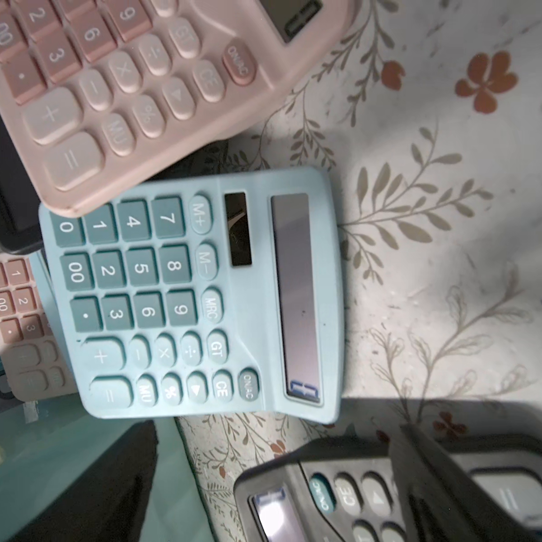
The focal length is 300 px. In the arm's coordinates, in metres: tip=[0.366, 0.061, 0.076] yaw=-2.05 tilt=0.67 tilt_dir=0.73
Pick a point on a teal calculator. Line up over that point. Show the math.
Teal calculator: pixel (198, 288)
Spot straight below the gripper: (365, 344)
Offset right in the image ≈ -0.072 m
Offset up in the image ≈ 0.024 m
Image right, in the arm's axes = (cos(yaw), sin(yaw)) = (cos(-2.05), sin(-2.05)) = (-0.461, -0.887)
Image up, in the arm's axes = (-sin(yaw), cos(yaw)) = (0.887, -0.461)
Move = offset right × image right + offset up × image up = -0.072 × (-0.461, -0.887) + 0.024 × (0.887, -0.461) = (0.054, 0.053) m
Goal = tip + move = (0.366, 0.061) + (0.054, 0.053) = (0.420, 0.114) m
Length of the move = √(0.054² + 0.053²) = 0.076 m
Lined up before moving (within 0.02 m)? 0.076 ≥ 0.02, so no
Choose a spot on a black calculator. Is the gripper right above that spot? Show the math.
Black calculator: pixel (327, 493)
Spot straight below the gripper: (365, 344)
Offset right in the image ≈ -0.003 m
Offset up in the image ≈ -0.062 m
Image right, in the arm's axes = (cos(yaw), sin(yaw)) = (cos(-2.05), sin(-2.05)) = (-0.461, -0.887)
Image up, in the arm's axes = (-sin(yaw), cos(yaw)) = (0.887, -0.461)
Move = offset right × image right + offset up × image up = -0.003 × (-0.461, -0.887) + (-0.062) × (0.887, -0.461) = (-0.054, 0.031) m
Goal = tip + move = (0.366, 0.061) + (-0.054, 0.031) = (0.312, 0.092) m
Length of the move = √((-0.054)² + 0.031²) = 0.062 m
Lined up (within 0.02 m)? 0.062 ≥ 0.02, so no
